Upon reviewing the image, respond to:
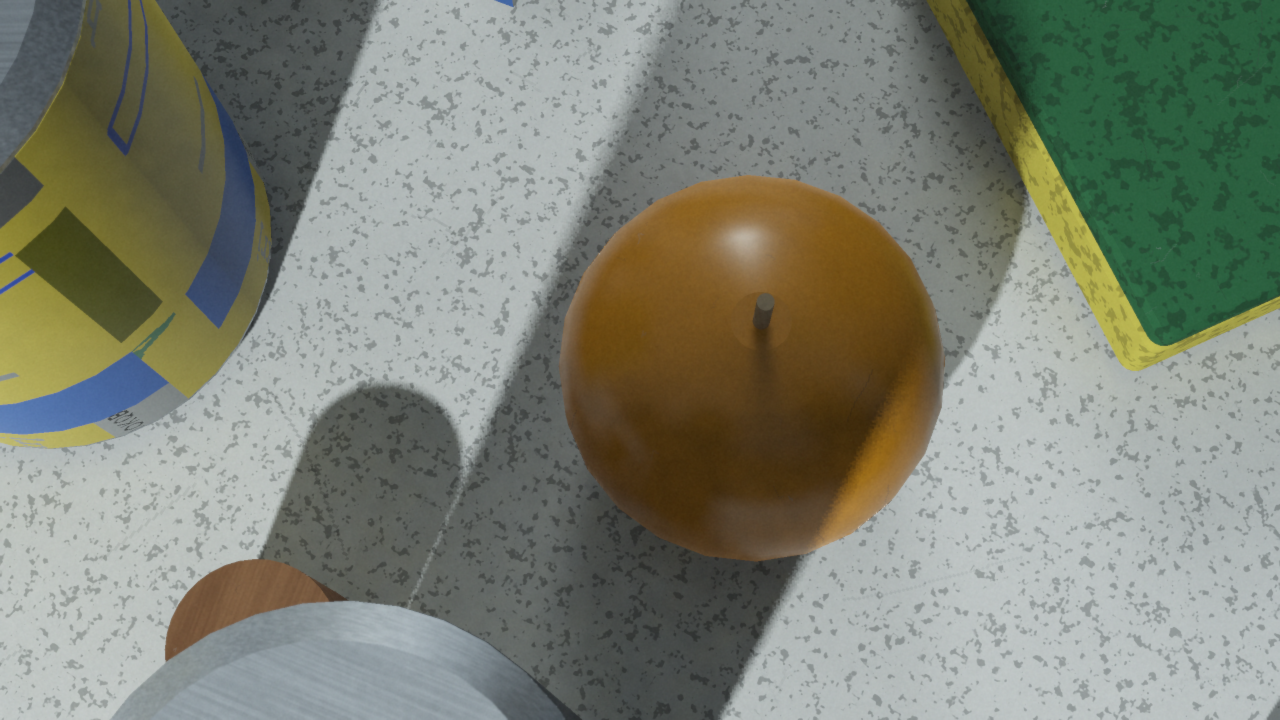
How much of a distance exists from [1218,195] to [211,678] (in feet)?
0.637

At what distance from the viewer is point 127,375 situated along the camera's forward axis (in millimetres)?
270

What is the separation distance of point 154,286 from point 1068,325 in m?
0.158

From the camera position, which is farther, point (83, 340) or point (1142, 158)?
point (1142, 158)

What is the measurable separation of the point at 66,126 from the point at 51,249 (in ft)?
0.070

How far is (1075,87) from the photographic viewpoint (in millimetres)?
287

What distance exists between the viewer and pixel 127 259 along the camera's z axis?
0.789ft

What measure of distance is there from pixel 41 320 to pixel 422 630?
0.339 ft

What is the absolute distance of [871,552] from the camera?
0.959ft

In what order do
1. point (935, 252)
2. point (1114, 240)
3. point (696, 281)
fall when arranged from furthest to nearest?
point (935, 252)
point (1114, 240)
point (696, 281)

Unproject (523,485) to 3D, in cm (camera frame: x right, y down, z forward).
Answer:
(-2.0, 2.2, 29.6)

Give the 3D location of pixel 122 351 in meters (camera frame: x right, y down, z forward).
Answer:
(-0.080, -0.001, 0.261)

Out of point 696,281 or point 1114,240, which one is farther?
point 1114,240

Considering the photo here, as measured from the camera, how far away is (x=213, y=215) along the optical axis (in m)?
0.265

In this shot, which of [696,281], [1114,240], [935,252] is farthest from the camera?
[935,252]

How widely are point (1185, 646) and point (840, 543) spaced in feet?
0.200

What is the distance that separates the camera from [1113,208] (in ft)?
0.923

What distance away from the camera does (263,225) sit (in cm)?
29.6

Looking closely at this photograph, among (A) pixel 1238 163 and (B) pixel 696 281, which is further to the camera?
(A) pixel 1238 163

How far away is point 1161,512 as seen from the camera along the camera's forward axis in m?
0.294

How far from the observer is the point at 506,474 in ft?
0.972

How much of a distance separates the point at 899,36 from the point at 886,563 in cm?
9.9

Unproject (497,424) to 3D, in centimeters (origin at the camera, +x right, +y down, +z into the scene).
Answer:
(-2.5, 1.1, 29.8)
